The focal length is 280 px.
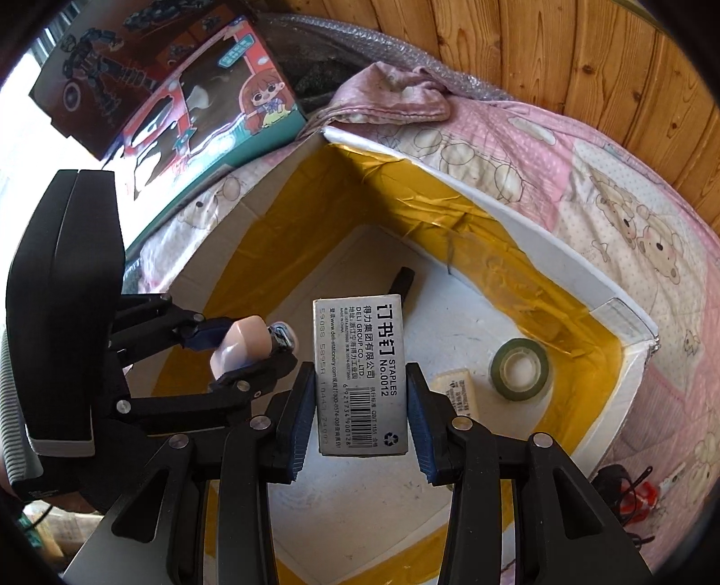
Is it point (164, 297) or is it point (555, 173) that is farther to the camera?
point (555, 173)

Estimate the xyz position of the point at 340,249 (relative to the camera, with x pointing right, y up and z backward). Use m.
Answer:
(-0.018, 0.040, -0.258)

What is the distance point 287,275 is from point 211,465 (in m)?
0.177

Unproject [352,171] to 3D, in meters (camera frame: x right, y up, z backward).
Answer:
(-0.005, 0.084, -0.181)

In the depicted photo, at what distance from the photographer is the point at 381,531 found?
0.166 metres

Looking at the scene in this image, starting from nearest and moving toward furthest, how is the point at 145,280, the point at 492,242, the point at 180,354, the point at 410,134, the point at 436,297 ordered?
the point at 492,242 < the point at 180,354 < the point at 436,297 < the point at 410,134 < the point at 145,280

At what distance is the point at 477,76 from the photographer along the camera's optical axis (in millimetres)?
271

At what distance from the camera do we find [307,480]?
198 millimetres

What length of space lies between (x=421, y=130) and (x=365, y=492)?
38.1cm

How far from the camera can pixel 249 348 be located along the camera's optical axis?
0.465 feet

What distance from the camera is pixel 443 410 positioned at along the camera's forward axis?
0.286ft

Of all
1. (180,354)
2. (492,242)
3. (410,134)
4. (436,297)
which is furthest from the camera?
(410,134)

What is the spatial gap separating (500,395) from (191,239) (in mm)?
378

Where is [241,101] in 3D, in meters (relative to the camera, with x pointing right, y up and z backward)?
(-0.149, 0.243, -0.267)

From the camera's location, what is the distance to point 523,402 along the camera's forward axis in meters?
0.173

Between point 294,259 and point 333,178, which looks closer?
point 333,178

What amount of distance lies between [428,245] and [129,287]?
1.480ft

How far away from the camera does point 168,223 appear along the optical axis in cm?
30.9

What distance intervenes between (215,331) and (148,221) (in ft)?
0.963

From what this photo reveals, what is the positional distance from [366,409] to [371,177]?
137 mm

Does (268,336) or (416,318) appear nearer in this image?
(268,336)

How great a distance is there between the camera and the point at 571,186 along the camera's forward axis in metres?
0.216

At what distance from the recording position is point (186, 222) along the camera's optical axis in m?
0.305
